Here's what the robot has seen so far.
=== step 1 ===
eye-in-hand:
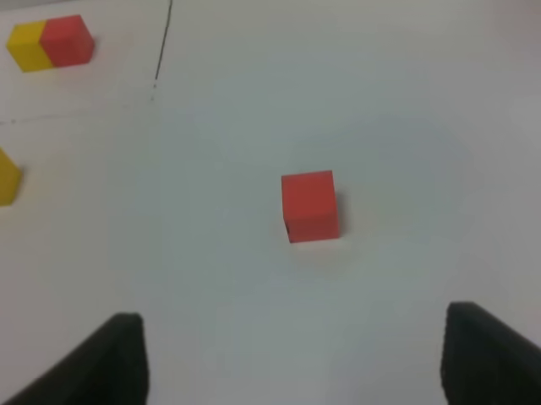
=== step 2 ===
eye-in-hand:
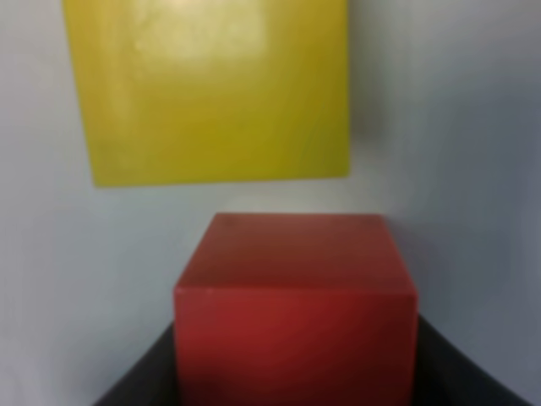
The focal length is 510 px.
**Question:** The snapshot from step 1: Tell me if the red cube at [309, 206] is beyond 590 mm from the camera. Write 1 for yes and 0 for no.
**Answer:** 0

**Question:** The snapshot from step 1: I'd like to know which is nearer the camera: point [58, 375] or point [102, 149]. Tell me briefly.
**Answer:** Point [58, 375] is closer to the camera.

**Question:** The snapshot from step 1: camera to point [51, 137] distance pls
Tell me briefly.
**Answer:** Estimated at 500 mm.

